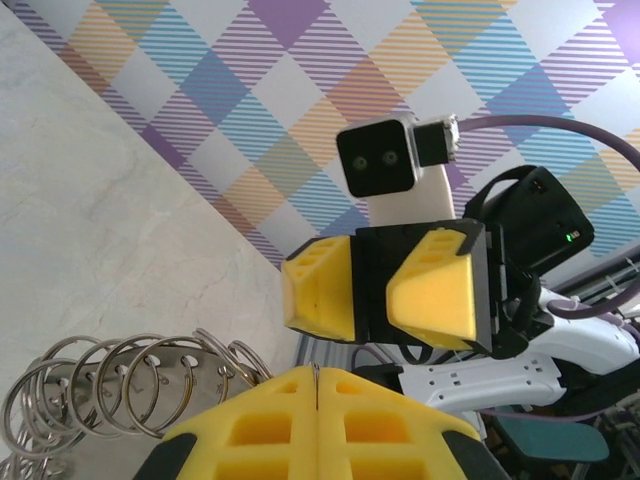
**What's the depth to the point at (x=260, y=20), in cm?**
approx. 59.3 centimetres

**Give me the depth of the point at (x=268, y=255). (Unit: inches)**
approx. 30.8 inches

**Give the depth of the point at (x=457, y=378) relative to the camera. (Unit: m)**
approx. 0.460 metres

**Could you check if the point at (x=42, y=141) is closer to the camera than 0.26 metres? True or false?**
false

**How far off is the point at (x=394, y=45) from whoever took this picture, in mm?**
approx. 584 millimetres

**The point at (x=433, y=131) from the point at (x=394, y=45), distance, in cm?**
approx. 44.2 centimetres

